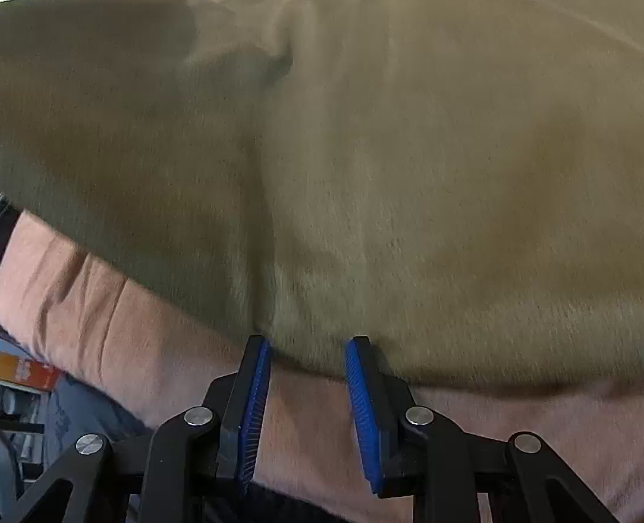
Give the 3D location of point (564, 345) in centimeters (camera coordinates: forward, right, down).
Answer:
(9.5, 7.1, 2.5)

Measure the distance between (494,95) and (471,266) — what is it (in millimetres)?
73

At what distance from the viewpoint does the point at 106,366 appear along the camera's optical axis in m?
0.196

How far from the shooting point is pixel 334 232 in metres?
0.138

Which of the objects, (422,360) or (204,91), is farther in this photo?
(204,91)

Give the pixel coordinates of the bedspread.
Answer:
[122,329]

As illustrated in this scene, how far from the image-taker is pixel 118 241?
125 millimetres

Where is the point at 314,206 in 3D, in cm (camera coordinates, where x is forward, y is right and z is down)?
(14.4, -0.3, -2.1)

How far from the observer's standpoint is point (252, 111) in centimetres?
16.5

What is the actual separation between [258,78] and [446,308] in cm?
13.7

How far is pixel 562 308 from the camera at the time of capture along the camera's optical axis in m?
0.098

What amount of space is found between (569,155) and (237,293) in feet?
0.438

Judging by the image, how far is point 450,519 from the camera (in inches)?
1.99

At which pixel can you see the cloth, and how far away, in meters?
(461, 139), 0.132 meters

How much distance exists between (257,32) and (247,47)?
0.021m

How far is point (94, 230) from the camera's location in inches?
4.79

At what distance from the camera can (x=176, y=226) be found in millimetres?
136

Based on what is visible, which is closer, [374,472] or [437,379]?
[374,472]

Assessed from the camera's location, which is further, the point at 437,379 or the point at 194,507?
the point at 437,379
